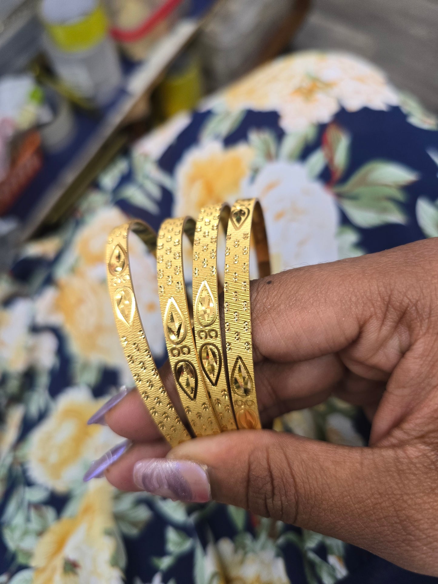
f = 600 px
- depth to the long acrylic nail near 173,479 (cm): 15.7
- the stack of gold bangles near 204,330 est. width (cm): 3.6
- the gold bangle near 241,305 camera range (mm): 155
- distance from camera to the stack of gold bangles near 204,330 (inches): 6.2
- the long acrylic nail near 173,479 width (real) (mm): 10
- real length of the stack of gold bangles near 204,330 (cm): 6.0
